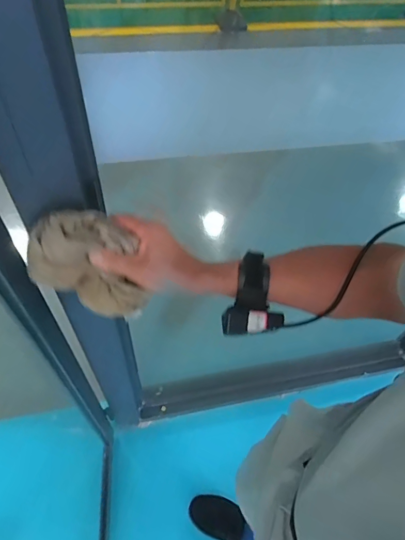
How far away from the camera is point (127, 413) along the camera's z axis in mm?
1330

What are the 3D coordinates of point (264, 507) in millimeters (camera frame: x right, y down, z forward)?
(80, 307, 529)

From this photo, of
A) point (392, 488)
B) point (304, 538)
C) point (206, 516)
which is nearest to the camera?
point (392, 488)

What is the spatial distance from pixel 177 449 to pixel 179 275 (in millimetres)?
1073

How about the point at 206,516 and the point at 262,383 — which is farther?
the point at 262,383

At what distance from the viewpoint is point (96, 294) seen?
1.493 feet

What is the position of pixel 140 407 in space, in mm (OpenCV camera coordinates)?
(-212, 460, 1338)

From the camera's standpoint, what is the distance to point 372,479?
31.8cm

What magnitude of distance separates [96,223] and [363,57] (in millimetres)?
374

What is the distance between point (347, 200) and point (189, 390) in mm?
962

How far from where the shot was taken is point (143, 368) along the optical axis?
1339mm

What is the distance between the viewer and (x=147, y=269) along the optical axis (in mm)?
431

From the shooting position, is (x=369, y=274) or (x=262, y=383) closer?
(x=369, y=274)

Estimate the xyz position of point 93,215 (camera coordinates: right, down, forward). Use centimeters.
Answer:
(-12.4, -6.4, 42.1)

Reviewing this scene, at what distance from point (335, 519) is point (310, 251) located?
0.260 meters

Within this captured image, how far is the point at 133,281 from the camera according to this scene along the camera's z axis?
43.8 centimetres

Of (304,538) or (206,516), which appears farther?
(206,516)

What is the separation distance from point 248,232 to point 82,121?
1.441 feet

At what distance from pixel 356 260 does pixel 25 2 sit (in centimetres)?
39.2

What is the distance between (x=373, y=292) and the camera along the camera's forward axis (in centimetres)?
44.0

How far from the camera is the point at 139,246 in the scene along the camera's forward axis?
43.4 cm

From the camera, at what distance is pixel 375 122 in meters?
0.522

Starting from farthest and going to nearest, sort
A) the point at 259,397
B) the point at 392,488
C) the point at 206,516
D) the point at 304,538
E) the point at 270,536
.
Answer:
the point at 259,397, the point at 206,516, the point at 270,536, the point at 304,538, the point at 392,488
